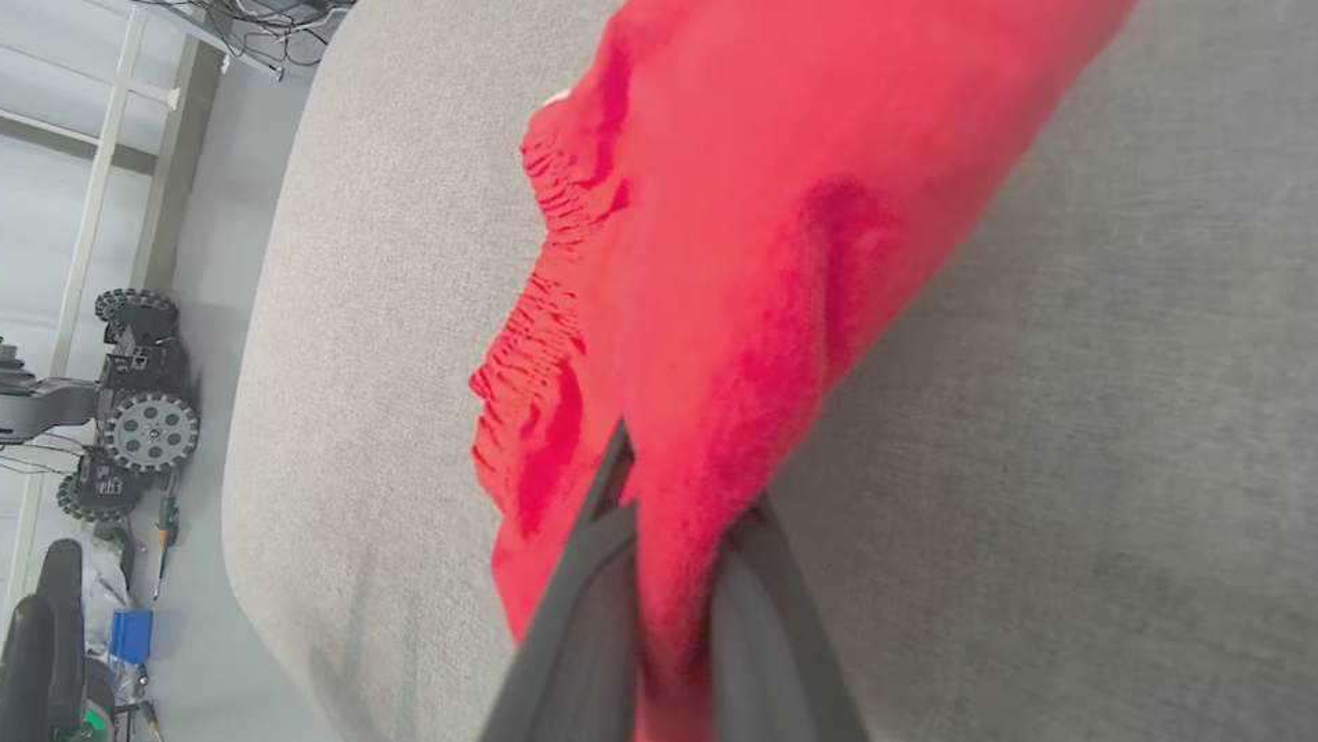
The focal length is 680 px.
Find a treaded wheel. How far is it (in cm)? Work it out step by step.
Location: (154, 424)
Opposite edges: (101, 432), (198, 432)
Size in pixels = 198 − 101 = 97 px
Actual size ≈ 22.2 cm
Depth = focal length × actual size / size in pixels = 680 × 22.2 / 97 = 155.6 cm
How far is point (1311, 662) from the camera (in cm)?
10.9
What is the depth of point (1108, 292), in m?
0.14
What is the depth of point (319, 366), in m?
0.38
